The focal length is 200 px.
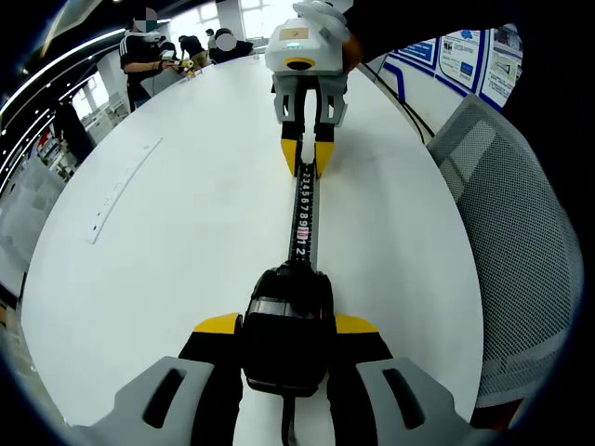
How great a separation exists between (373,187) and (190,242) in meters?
0.234

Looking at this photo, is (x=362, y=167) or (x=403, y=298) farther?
(x=362, y=167)

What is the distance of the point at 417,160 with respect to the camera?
270 mm

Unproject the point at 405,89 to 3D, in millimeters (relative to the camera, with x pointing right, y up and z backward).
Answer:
(1691, 2019, -2044)

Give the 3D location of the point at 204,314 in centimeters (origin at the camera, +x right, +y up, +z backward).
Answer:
(-8.3, -8.4, -15.9)

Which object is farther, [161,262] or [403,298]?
[161,262]

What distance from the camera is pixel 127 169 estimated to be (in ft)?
1.030

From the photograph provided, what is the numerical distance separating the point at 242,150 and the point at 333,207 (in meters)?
0.176

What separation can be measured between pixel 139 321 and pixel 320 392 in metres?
0.197

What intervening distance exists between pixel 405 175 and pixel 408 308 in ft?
0.625

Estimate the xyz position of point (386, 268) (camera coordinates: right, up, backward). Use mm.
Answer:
(94, -44, -178)

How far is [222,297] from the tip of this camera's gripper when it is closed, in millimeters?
88

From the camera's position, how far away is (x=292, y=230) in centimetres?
19.9

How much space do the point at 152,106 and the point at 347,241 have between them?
3.239 ft

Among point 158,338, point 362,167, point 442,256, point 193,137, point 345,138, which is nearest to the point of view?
point 158,338

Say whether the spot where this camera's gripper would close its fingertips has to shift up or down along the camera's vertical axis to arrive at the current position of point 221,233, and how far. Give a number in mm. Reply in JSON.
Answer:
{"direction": "up", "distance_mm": 49}

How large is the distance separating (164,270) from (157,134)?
0.414 meters

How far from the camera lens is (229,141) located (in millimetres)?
314

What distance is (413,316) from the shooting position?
149 millimetres

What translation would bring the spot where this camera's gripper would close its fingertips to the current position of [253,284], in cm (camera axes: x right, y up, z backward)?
(-4.0, 0.3, -6.0)

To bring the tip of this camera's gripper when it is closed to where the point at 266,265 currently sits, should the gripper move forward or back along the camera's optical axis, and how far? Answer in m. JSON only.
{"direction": "forward", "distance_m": 0.070}

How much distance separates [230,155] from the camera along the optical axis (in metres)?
0.289

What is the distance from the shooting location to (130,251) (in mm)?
199

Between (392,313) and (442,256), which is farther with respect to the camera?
(442,256)

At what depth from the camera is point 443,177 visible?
0.888 feet

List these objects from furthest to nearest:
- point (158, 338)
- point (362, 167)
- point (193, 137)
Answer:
point (193, 137)
point (362, 167)
point (158, 338)

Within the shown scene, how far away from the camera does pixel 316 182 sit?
235mm
